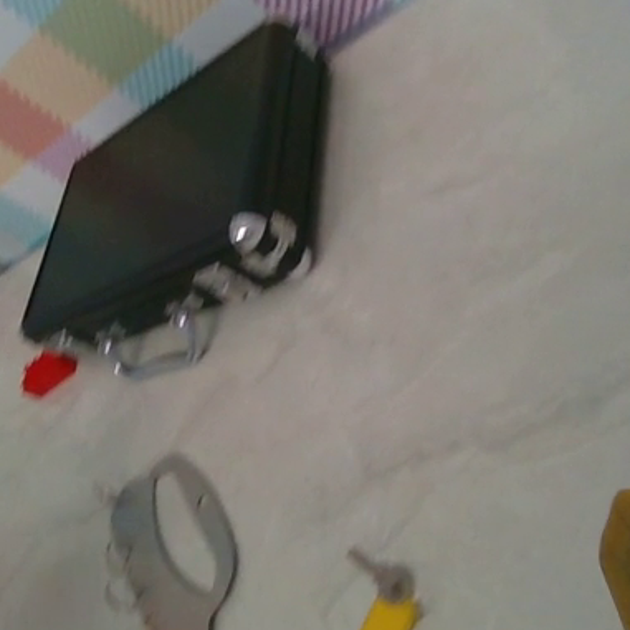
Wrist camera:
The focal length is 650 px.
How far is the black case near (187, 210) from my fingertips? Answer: 362 millimetres
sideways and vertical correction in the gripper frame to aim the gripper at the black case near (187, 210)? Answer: left by 57 millimetres; down by 76 millimetres
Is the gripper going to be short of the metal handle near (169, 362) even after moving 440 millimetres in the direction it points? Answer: no
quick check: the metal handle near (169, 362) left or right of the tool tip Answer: left
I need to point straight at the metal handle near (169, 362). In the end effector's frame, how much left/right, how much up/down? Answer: left by 75 millimetres; down by 192 millimetres
